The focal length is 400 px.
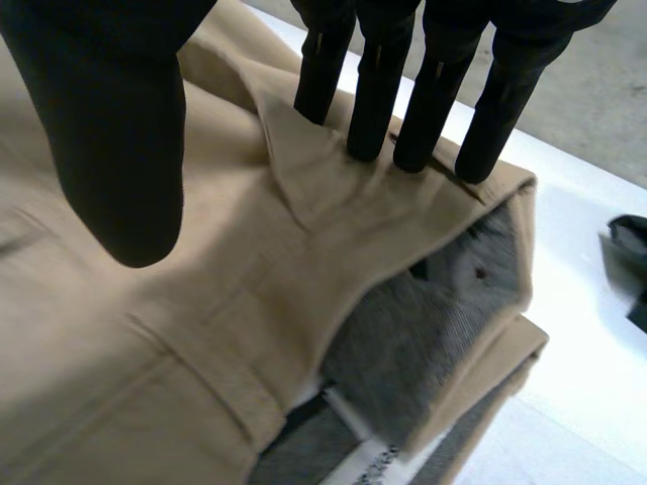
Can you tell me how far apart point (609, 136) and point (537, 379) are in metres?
0.535

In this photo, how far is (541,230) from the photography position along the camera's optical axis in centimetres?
30.9

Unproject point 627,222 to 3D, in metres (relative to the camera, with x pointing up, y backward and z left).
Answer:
(0.013, -0.313, -0.244)

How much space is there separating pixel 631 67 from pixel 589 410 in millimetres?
541

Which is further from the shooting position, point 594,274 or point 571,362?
point 594,274

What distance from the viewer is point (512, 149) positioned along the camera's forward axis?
47.9 cm

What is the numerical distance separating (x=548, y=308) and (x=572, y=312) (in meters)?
0.018

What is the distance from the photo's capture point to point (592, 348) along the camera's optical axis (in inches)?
8.26

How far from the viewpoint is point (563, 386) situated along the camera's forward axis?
18.0 cm

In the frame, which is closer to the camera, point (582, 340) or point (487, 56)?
point (582, 340)

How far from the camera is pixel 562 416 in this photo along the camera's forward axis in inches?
6.54

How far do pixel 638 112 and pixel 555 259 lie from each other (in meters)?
0.414

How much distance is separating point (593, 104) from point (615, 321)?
0.445m

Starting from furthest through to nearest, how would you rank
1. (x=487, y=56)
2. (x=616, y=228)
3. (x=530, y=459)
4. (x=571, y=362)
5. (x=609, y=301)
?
1. (x=487, y=56)
2. (x=616, y=228)
3. (x=609, y=301)
4. (x=571, y=362)
5. (x=530, y=459)

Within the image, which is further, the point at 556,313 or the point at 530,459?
the point at 556,313

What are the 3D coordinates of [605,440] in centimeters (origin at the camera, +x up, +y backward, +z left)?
(-8.3, -16.3, -11.8)

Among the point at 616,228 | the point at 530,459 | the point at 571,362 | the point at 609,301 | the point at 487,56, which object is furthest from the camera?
the point at 487,56

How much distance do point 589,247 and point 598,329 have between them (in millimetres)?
114

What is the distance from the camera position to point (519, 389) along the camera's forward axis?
0.169 metres

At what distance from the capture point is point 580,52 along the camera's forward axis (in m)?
0.534

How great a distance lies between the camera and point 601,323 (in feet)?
0.758

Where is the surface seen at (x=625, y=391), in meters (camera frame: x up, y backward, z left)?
(-0.074, -0.191, -0.148)

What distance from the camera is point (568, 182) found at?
0.444m
